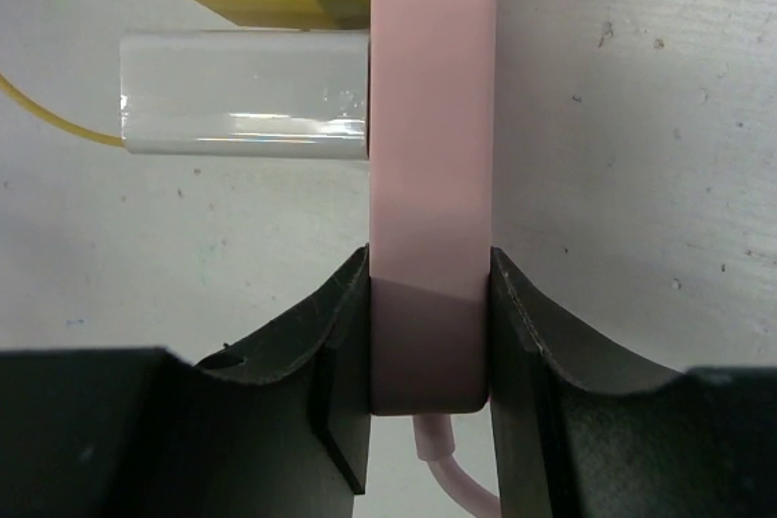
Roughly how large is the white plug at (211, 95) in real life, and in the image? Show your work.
True size ≈ 5.1 cm
Endpoints: (121, 95), (364, 95)
Size in the image = 364 − 121 = 243 px
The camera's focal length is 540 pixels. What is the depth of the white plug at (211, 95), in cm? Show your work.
Depth = focal length × true size / size in the image = 540 × 5.1 / 243 = 11.3 cm
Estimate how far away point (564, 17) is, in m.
0.157
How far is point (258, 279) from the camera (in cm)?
22.5
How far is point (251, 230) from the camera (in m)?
0.221
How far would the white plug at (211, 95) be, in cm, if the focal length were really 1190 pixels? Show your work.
Depth = focal length × true size / size in the image = 1190 × 5.1 / 243 = 25.0 cm
